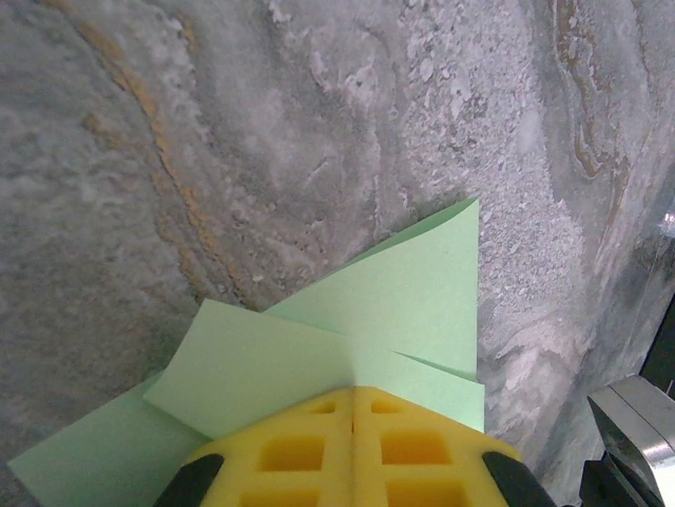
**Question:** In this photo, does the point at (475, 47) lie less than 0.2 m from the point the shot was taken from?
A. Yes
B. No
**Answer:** A

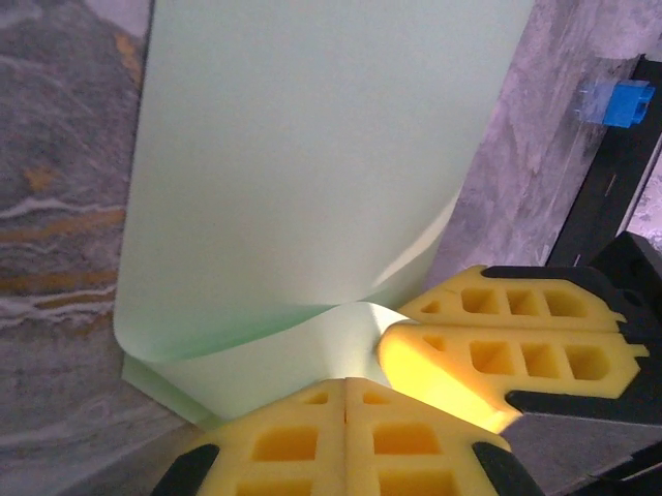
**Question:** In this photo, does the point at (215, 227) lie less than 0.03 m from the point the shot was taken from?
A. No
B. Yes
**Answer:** A

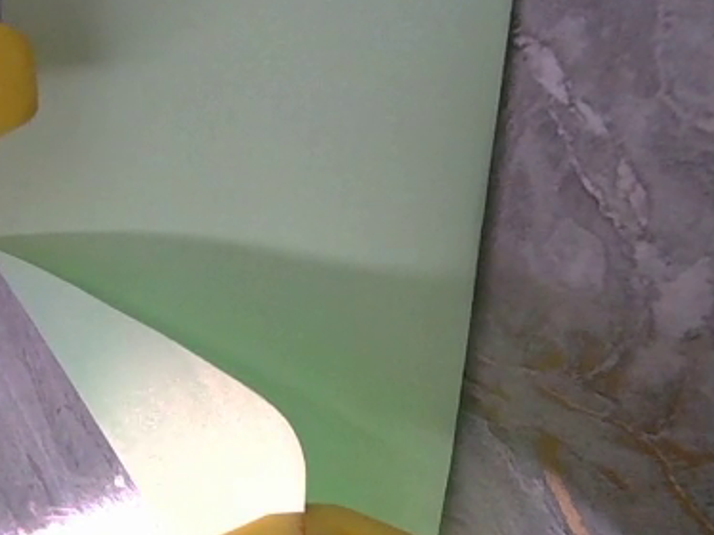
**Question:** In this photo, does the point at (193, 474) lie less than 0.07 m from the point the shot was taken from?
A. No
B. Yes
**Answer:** A

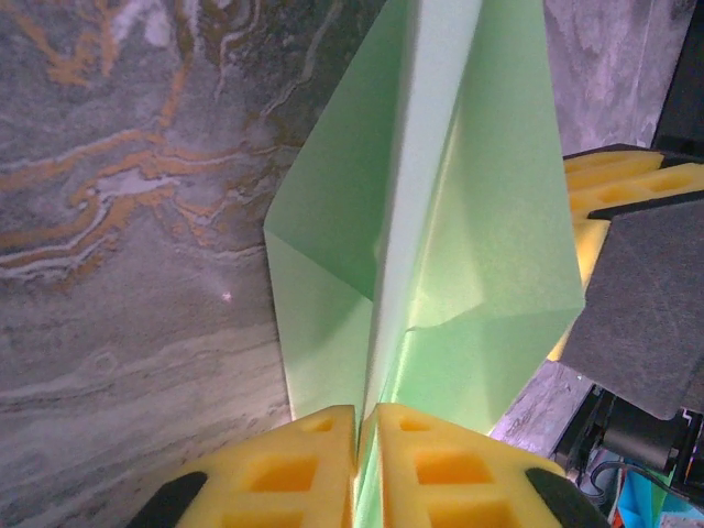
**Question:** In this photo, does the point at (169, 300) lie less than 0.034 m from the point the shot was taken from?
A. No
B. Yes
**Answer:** A

